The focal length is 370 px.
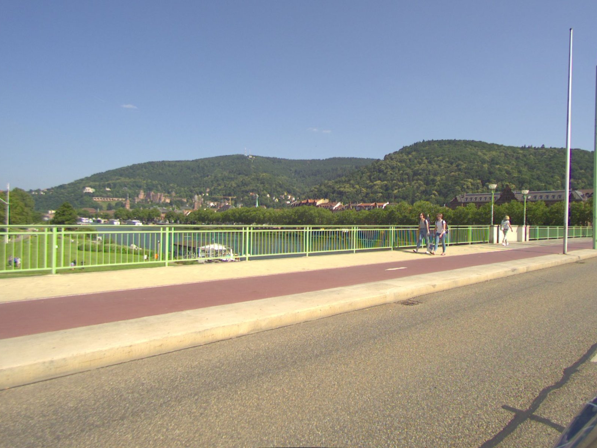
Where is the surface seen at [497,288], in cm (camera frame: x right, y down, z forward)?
(468, 145, 870)

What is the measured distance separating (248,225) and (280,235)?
4.22 feet

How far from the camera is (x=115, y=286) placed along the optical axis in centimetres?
689

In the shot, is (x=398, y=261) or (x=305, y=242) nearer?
(x=398, y=261)

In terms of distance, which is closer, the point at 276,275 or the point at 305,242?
the point at 276,275

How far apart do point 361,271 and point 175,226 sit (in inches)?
195

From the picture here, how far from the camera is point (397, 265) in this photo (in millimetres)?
10885

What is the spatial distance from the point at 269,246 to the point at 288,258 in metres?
0.75

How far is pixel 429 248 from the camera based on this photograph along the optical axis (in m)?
14.9

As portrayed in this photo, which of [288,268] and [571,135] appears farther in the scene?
[571,135]

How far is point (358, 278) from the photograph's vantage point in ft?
27.8

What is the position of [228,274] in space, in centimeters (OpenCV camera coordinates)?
(-163, 112, 865)

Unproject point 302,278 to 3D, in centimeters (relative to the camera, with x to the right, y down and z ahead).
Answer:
(9, 116, 822)

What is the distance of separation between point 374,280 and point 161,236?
5.43 meters

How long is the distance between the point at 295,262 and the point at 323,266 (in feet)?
3.57

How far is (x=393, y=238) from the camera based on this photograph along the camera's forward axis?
15915 mm

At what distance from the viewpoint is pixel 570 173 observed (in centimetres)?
1664

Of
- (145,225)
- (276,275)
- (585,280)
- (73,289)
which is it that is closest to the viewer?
(73,289)

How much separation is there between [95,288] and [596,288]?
1089cm

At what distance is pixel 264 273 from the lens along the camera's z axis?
8.83 metres

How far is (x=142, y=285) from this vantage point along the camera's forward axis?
282 inches

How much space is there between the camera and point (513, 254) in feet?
49.4

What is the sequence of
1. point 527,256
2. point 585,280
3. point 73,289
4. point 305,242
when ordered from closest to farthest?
1. point 73,289
2. point 585,280
3. point 305,242
4. point 527,256
